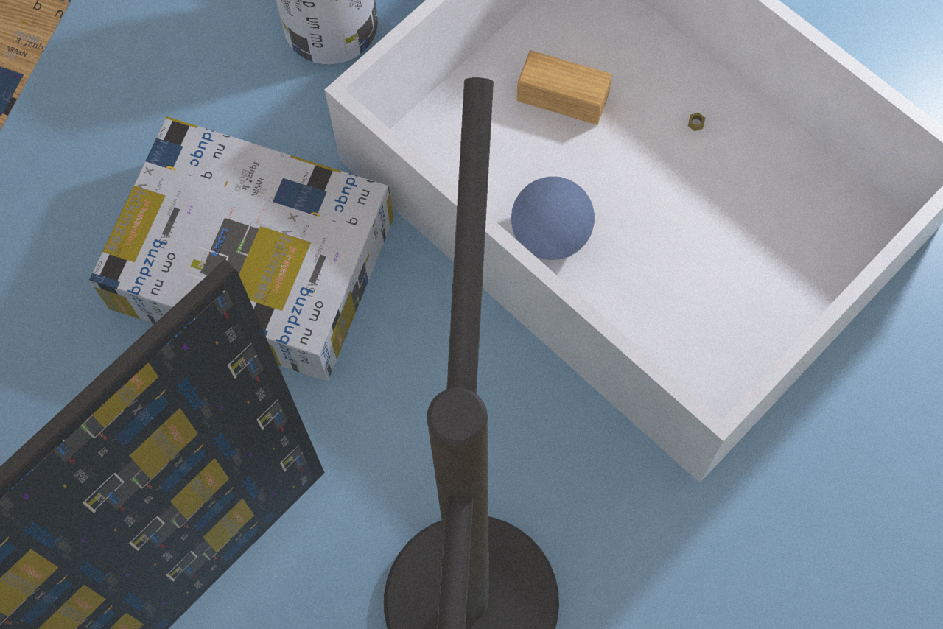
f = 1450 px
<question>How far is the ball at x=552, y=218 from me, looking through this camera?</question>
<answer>112.5 centimeters</answer>
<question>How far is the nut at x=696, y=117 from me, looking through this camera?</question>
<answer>122.2 centimeters</answer>
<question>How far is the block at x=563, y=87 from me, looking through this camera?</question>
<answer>119.8 centimeters</answer>
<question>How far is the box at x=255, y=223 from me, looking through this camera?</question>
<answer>112.9 centimeters</answer>
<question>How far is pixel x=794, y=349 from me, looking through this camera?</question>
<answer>102.9 centimeters</answer>
